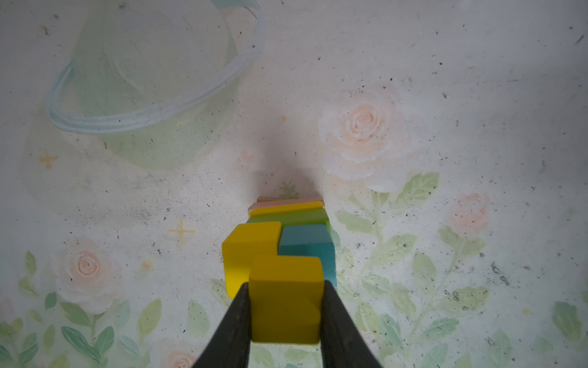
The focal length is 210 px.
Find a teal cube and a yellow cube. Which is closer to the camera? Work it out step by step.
Teal cube: pixel (307, 240), depth ≈ 11.1 cm
Yellow cube: pixel (286, 280), depth ≈ 8.0 cm
Comparison: 8.0 < 11.1
Answer: yellow cube
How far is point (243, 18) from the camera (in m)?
0.223
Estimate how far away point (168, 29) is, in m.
0.230
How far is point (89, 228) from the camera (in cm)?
26.2
